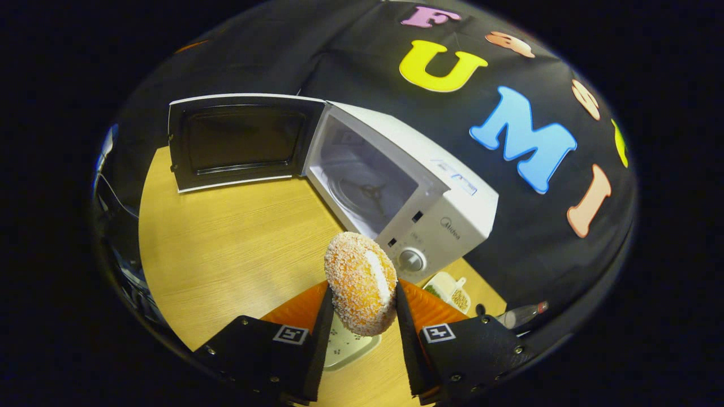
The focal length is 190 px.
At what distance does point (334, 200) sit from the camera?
1.298 feet

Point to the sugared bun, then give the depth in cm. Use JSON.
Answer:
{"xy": [361, 283], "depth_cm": 11.3}

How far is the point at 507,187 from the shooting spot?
1.411 ft

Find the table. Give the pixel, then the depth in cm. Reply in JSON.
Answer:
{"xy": [226, 238], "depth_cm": 26.2}

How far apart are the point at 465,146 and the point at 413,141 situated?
31.2 cm

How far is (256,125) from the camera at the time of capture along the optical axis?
0.921 ft

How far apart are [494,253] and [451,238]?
0.50 metres

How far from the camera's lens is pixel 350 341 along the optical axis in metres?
0.21

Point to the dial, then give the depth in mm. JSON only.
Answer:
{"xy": [411, 260], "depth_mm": 226}

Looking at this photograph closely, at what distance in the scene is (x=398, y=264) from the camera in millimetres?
245

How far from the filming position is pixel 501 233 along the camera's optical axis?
46.9 centimetres

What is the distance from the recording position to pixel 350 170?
1.616ft

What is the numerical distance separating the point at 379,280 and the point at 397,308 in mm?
27

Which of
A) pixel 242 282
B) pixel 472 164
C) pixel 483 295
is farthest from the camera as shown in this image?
pixel 472 164

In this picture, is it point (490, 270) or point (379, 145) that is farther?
point (490, 270)

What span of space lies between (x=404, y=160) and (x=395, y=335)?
0.34m

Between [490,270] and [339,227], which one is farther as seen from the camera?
[490,270]

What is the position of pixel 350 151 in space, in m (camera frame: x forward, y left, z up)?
(0.512, 0.037, 0.186)

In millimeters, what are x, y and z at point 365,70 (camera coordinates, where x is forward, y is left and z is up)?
(578, -10, 684)

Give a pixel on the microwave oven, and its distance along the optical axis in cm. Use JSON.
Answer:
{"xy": [396, 193], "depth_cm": 49.0}

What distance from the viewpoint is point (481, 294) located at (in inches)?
14.66
